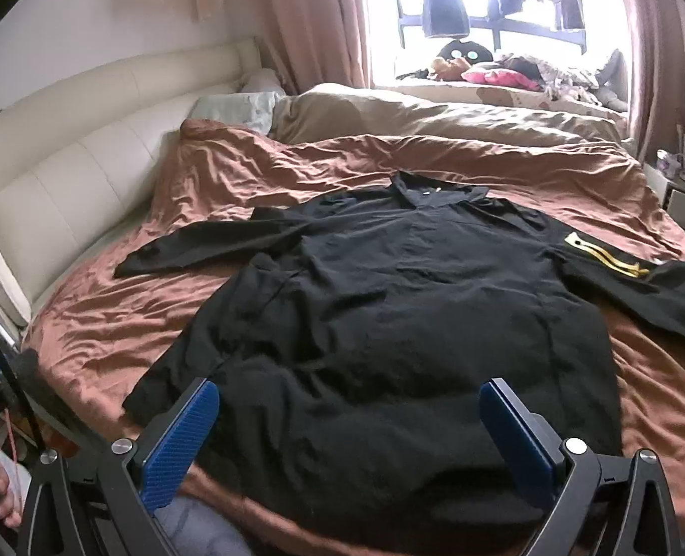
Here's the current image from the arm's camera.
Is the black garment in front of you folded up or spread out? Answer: Spread out flat
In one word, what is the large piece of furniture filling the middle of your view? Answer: Bed
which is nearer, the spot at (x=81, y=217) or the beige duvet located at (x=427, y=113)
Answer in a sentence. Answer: The spot at (x=81, y=217) is closer.
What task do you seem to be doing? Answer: Folding a black long-sleeved garment
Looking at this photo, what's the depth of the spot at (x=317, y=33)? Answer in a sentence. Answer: I'd estimate 1.376 metres.
